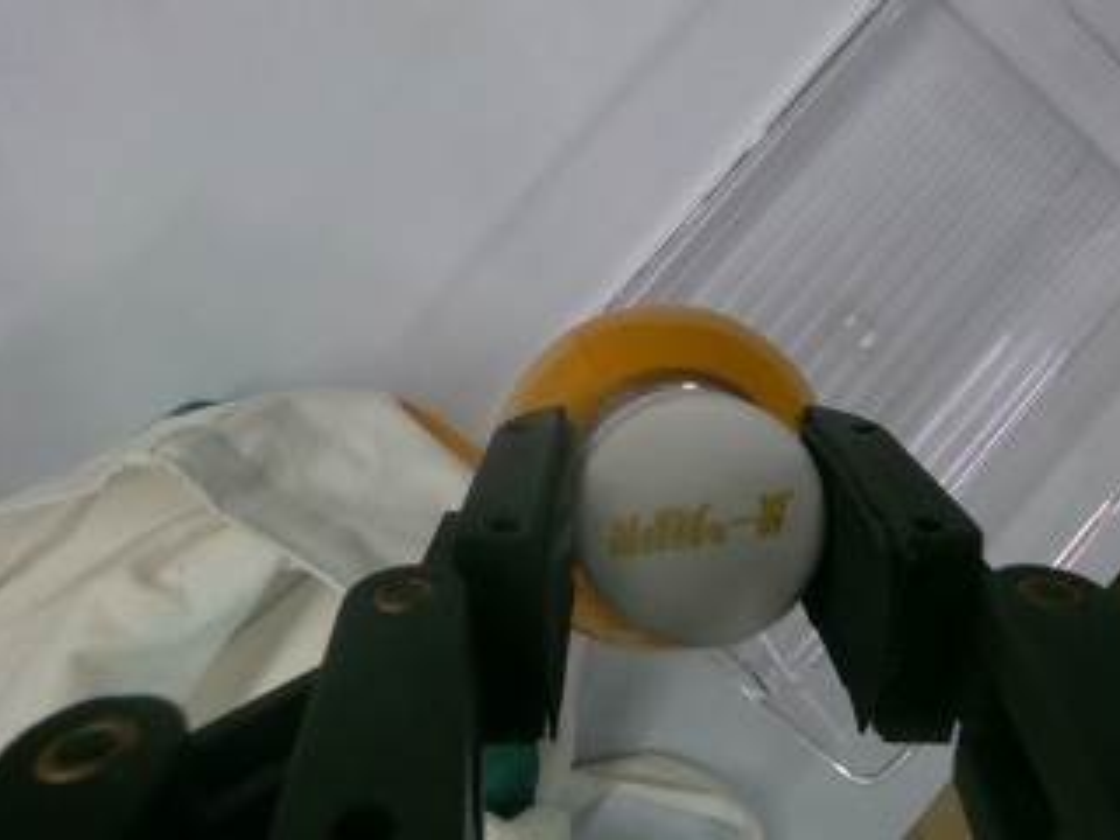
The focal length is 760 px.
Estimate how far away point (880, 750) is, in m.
0.303
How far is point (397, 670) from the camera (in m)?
0.059
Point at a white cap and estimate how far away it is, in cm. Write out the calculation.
Pixel: (701, 498)
Opposite edges: (700, 390), (700, 645)
Apparent size = 645 − 390 = 255 px
Actual size ≈ 3.0 cm
Depth = focal length × actual size ÷ apparent size = 760 × 3.0 ÷ 255 = 8.9 cm
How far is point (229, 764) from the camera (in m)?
0.062
